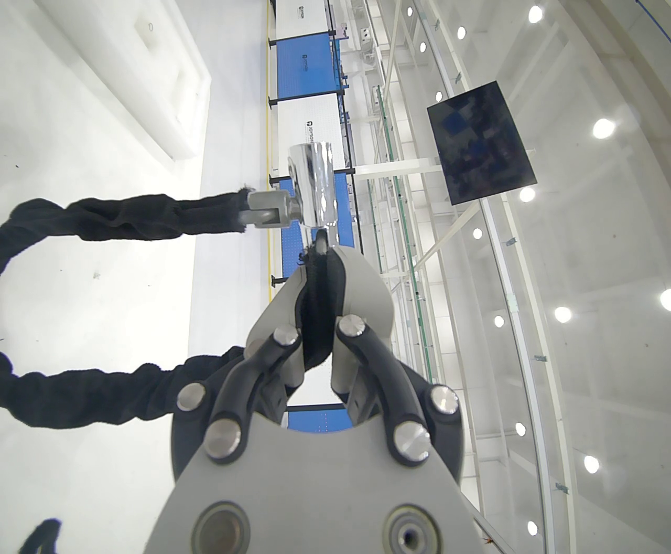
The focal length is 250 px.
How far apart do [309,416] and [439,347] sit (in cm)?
287.4

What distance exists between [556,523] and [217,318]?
15.875 ft

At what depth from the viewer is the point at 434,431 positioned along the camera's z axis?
64 millimetres

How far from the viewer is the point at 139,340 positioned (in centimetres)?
32.6

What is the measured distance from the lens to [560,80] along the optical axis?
3272 mm

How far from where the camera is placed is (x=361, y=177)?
3.223 m

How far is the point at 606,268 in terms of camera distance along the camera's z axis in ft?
9.770

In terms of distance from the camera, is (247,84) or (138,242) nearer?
(138,242)

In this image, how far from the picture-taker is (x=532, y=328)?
10.826 ft

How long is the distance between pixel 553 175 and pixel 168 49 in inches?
178.26

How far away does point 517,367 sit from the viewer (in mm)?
3475

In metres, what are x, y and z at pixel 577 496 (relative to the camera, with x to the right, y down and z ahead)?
(3.105, 2.904, 2.865)

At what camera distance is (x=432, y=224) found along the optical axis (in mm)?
4738

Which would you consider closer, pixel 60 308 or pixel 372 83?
pixel 60 308

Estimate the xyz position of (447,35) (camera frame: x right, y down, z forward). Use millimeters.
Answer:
(1792, -3722, 3822)

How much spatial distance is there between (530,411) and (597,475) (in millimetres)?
1136

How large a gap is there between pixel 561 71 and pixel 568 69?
8.4cm

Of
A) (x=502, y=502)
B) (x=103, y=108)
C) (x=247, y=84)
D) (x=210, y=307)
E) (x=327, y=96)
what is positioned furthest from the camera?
(x=502, y=502)

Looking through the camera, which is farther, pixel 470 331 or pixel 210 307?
pixel 470 331

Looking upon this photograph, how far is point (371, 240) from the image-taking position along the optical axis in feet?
17.399

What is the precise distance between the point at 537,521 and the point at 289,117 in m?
6.596

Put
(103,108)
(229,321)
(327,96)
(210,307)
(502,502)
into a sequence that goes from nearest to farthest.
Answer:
(103,108)
(210,307)
(229,321)
(327,96)
(502,502)

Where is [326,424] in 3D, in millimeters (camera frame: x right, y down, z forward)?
(-90, 1609, 2591)
